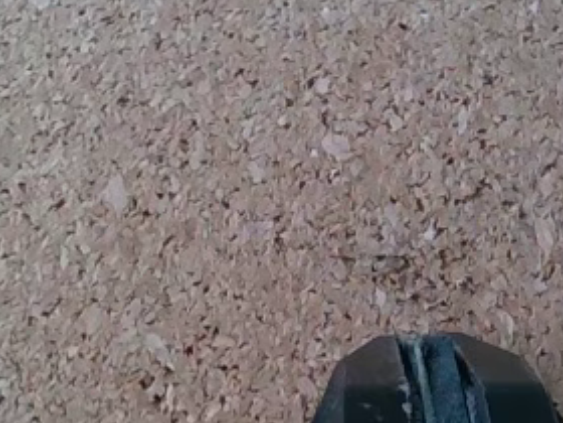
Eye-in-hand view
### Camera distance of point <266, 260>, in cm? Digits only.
11.2

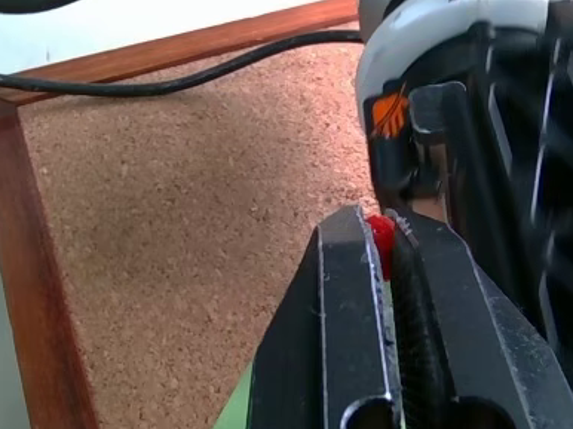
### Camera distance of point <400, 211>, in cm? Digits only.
8.7

